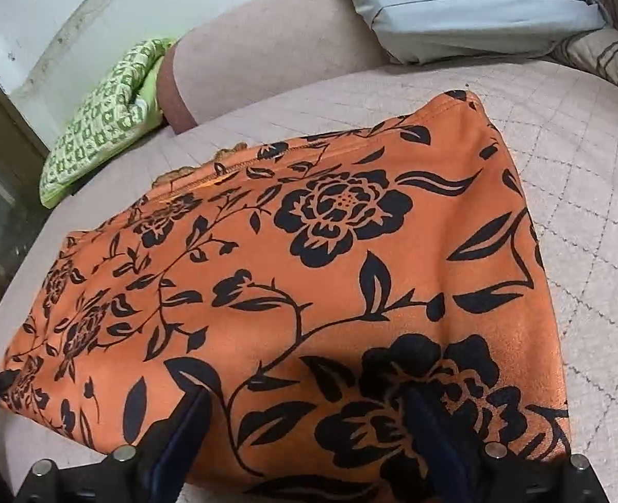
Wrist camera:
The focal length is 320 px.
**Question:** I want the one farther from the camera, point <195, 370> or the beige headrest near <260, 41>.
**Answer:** beige headrest near <260, 41>

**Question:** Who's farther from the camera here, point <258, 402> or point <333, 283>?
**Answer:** point <333, 283>

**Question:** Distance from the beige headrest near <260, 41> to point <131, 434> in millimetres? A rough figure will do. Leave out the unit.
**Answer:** 627

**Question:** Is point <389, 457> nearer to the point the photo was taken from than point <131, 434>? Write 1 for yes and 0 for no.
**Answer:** 1

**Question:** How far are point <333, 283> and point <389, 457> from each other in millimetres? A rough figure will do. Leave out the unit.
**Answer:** 70

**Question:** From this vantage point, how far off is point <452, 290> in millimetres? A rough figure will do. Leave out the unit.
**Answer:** 106

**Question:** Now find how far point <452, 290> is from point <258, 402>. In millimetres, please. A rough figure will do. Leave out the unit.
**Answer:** 80

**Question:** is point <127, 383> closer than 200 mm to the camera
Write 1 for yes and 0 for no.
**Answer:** 1

